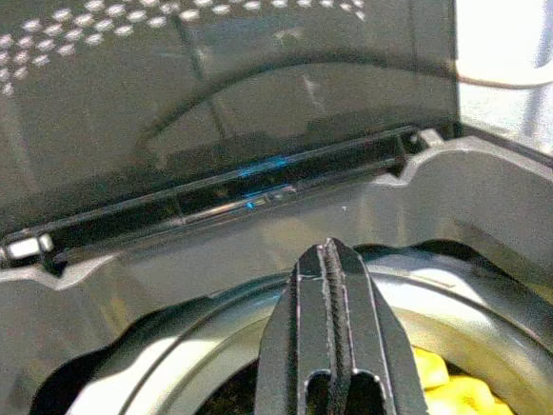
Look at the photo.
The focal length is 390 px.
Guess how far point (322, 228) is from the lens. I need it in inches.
12.9in
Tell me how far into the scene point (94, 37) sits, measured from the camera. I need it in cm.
24.9cm
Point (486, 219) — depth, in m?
0.317m
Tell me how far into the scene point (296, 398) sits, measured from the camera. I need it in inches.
2.7in
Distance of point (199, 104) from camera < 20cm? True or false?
False
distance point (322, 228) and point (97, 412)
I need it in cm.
24.4cm
